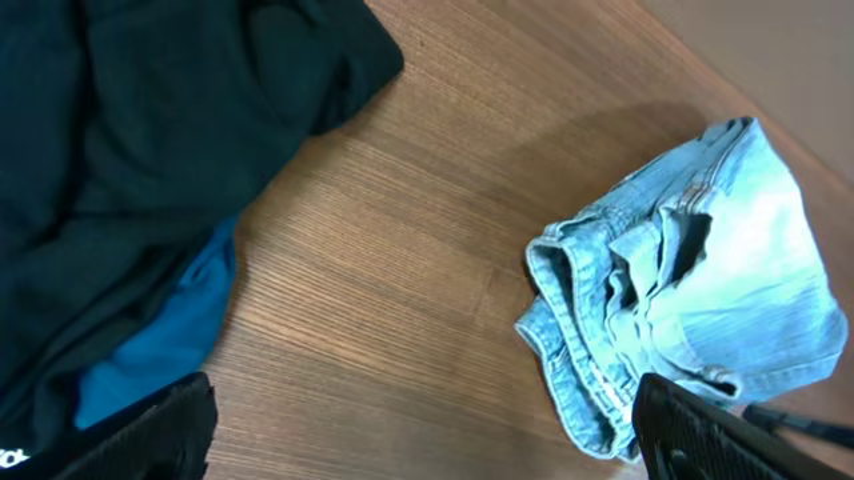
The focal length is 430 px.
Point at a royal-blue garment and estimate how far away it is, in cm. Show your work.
Pixel: (164, 352)
Endpoints: (153, 320), (201, 364)
Apparent span = sqrt((201 - 153)**2 + (364 - 320)**2) = 65 px
True span ~ 3.4 cm
Distance = focal length * true span / apparent span = 430 * 3.4 / 65 = 22.5 cm
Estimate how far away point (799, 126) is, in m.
0.456
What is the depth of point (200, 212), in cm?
19.7
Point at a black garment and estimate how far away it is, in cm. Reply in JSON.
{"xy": [167, 94], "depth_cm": 18.4}
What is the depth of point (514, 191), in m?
0.331
